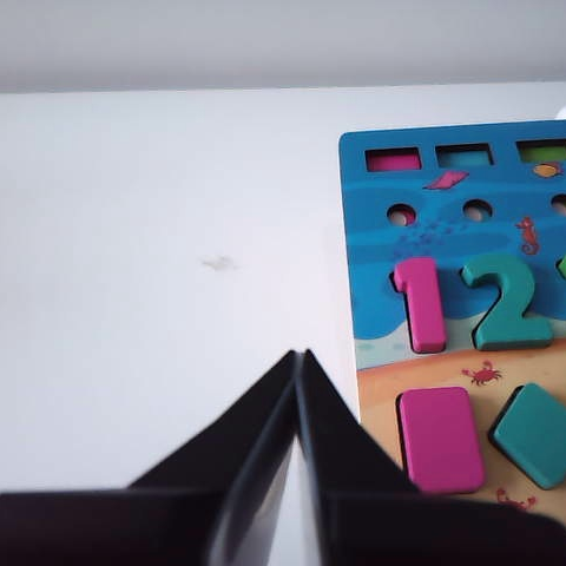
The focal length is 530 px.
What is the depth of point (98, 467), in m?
0.197
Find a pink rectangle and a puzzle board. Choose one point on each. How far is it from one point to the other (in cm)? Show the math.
Pink rectangle: pixel (440, 436), depth: about 16.7 cm
Puzzle board: pixel (526, 191), depth: about 23.0 cm
Difference across the image: about 10.1 cm
Depth difference = 23.0 - 16.7 = 6.3 cm
Distance = sqrt(difference across the image^2 + depth difference^2) = sqrt(10.1^2 + 6.3^2) = 11.9 cm
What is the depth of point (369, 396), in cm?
18.6
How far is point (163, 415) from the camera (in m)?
0.213
